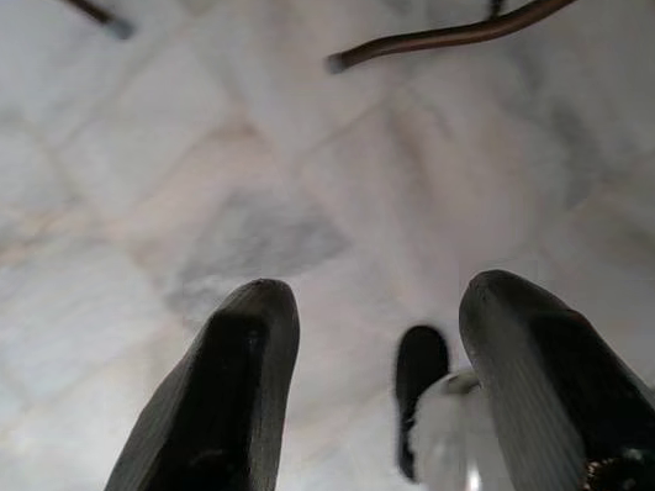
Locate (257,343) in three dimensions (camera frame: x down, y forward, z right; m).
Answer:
(0.014, 0.069, -0.010)

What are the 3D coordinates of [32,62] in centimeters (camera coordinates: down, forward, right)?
(-30.0, 84.5, -48.3)

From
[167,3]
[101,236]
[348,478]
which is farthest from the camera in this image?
[167,3]

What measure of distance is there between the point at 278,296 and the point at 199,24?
2.806 ft

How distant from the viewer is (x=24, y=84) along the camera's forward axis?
83.9cm

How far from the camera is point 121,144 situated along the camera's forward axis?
0.784m

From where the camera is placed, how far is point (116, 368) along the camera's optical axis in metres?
0.693

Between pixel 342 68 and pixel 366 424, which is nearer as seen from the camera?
pixel 366 424

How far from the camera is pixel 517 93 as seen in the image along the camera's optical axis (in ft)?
2.534

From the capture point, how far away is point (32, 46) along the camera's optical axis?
84.9cm

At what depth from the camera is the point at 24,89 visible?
83.8 centimetres

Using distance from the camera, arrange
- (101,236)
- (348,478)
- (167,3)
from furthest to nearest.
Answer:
(167,3)
(101,236)
(348,478)

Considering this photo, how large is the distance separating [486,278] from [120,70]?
0.863 m

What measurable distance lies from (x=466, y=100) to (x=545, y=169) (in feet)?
0.522

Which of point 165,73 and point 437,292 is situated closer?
point 437,292

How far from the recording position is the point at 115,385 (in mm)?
690

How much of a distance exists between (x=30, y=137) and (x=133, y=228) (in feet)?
0.857

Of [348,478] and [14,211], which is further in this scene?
[14,211]

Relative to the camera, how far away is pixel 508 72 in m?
0.779

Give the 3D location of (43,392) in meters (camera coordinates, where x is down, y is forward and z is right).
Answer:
(0.205, 0.701, -0.393)

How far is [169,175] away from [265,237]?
178 millimetres

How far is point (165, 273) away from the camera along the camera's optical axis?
0.707 m
